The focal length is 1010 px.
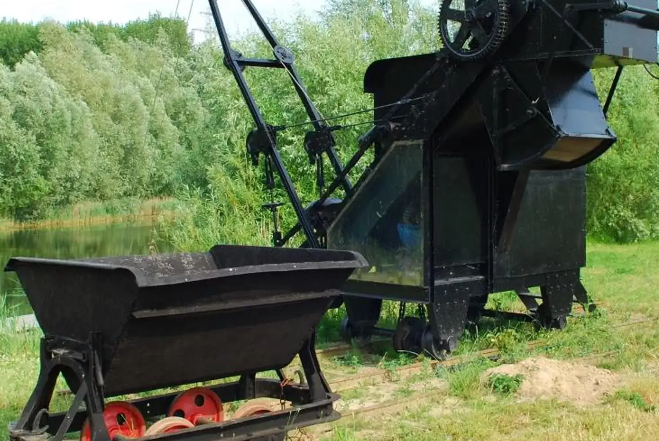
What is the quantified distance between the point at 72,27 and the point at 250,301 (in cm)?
7459

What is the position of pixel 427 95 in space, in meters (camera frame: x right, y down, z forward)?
(0.92, -1.17, 9.45)

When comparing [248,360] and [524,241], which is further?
[524,241]

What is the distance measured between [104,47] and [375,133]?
6362 cm

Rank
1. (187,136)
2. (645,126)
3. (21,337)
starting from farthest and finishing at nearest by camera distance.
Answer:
(187,136) > (645,126) > (21,337)

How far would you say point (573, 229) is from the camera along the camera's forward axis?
35.4 feet

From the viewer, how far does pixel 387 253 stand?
966 centimetres

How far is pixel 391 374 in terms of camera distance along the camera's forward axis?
8.81 m

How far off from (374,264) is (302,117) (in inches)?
633

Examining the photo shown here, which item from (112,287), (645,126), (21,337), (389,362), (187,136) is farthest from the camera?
(187,136)

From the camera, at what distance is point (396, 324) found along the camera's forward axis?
11.0m

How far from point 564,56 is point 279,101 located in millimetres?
17875

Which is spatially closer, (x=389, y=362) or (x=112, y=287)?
(x=112, y=287)

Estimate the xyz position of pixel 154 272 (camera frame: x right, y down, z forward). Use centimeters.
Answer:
(-126, 37, 735)

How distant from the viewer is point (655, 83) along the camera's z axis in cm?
2839

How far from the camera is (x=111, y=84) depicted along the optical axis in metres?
51.6

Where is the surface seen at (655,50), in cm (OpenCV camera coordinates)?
(295, -154, 904)

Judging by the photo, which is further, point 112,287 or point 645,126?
point 645,126

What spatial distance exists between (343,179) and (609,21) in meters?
3.21

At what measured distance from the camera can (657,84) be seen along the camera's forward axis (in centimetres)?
2929

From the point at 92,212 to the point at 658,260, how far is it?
31219mm

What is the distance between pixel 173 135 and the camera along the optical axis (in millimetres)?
50861

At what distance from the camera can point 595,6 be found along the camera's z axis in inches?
327
